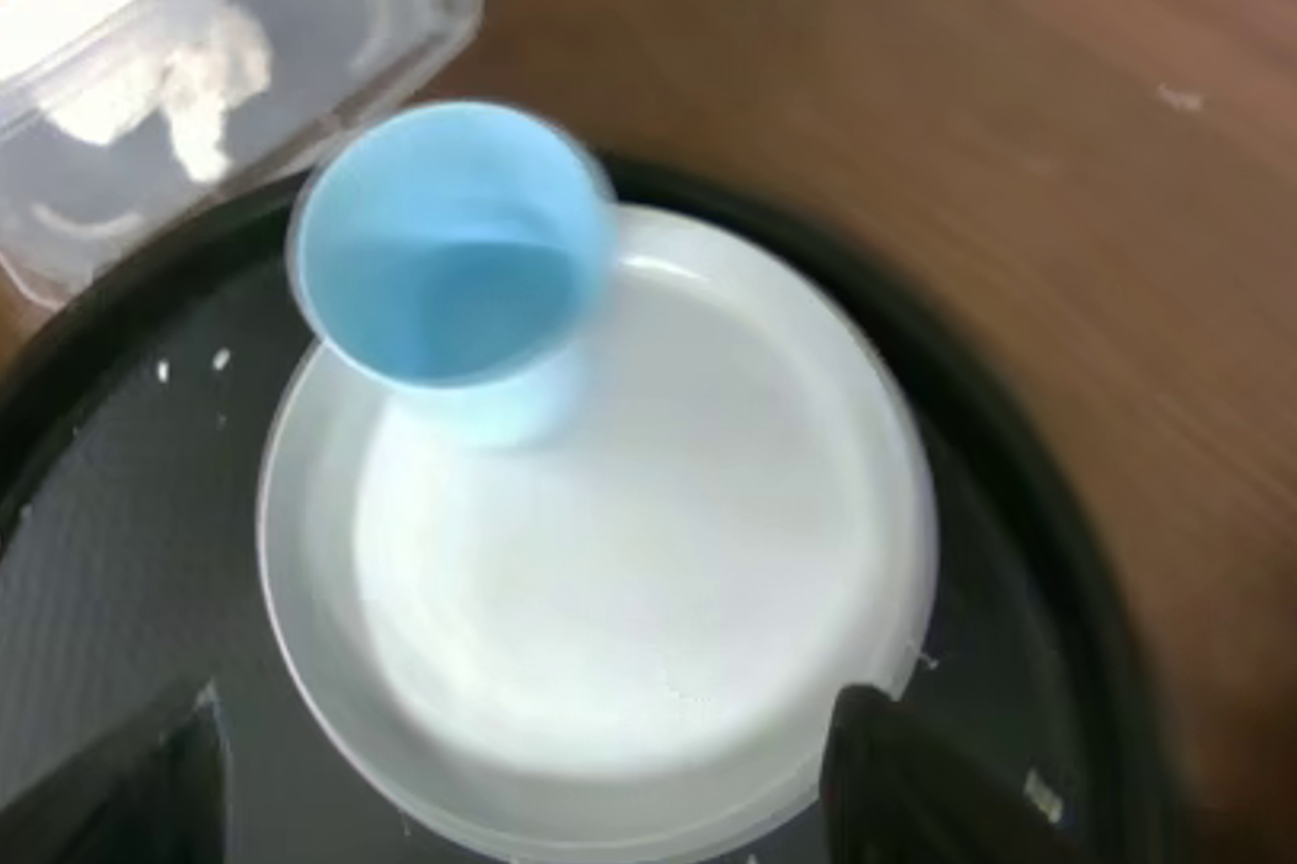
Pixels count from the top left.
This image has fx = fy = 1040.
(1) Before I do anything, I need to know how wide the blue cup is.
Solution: Around 7.8 cm
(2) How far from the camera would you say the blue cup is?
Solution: Around 29.1 cm
